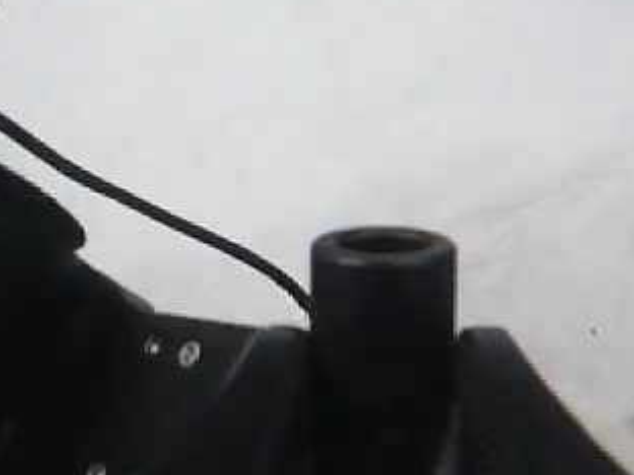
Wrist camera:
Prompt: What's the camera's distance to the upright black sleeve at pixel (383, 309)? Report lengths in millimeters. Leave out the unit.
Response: 110

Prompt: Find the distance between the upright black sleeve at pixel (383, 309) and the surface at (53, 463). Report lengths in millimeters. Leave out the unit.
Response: 149

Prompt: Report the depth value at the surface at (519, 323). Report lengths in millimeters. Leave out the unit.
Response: 477

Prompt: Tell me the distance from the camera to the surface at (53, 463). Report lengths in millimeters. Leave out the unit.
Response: 238

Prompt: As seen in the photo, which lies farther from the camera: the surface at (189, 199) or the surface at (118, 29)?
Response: surface at (118, 29)

